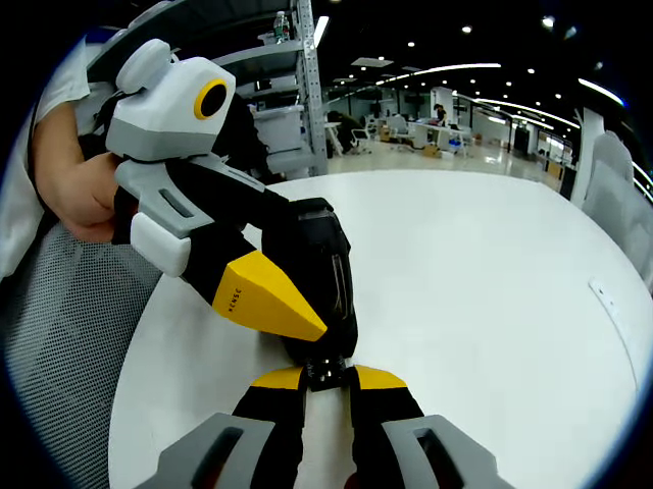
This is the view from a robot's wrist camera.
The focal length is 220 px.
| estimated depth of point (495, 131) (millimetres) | 3532 |
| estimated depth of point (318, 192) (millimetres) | 413 |
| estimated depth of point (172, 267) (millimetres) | 63 |
